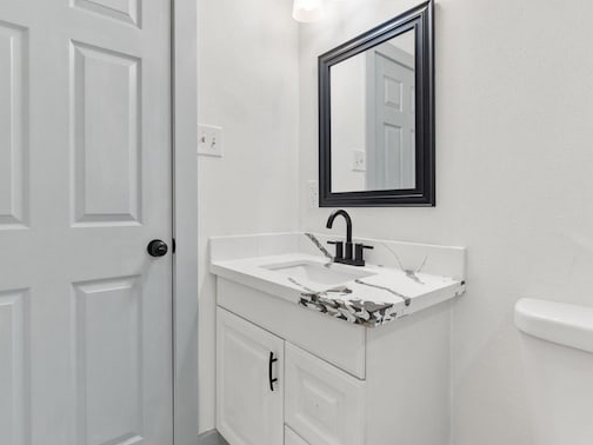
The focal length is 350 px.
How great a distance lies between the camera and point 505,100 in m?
0.97

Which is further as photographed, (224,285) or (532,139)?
(224,285)

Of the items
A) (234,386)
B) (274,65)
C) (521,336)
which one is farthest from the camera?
(274,65)

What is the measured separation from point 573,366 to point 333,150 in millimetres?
1044

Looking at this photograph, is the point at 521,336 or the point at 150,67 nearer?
the point at 521,336

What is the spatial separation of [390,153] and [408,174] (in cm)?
12

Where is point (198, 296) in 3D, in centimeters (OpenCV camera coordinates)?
(-37, 28, 131)

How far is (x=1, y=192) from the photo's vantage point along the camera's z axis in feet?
3.04

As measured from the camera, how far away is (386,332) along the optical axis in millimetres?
853

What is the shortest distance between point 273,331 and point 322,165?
75 cm

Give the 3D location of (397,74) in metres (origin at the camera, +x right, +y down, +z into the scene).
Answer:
(0.36, -0.53, 1.23)

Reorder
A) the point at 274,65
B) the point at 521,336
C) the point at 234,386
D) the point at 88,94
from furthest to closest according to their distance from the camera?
1. the point at 274,65
2. the point at 234,386
3. the point at 88,94
4. the point at 521,336

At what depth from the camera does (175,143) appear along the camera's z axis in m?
1.22

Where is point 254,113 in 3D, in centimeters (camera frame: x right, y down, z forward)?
(-18, -47, 146)

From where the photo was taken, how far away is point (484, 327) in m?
1.03

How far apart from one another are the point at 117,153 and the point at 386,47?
101 cm

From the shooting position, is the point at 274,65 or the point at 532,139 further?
the point at 274,65

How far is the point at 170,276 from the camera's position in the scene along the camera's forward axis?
124cm

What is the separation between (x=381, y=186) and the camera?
4.26 feet

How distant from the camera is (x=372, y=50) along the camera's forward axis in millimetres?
1300

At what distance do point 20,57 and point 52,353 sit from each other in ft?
2.81

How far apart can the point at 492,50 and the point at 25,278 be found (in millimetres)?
1480

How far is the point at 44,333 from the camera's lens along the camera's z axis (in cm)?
100
